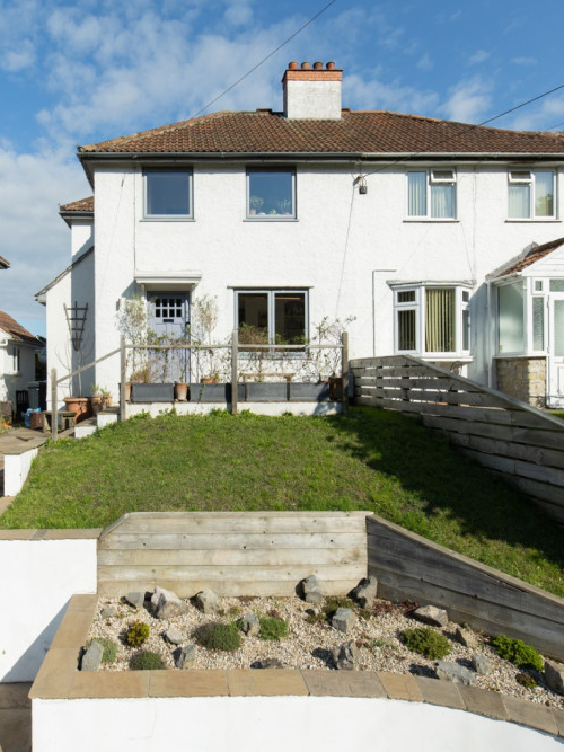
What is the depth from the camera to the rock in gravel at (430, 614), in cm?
470.3
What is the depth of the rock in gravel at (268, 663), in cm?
424.6
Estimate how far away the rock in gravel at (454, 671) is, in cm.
395.3
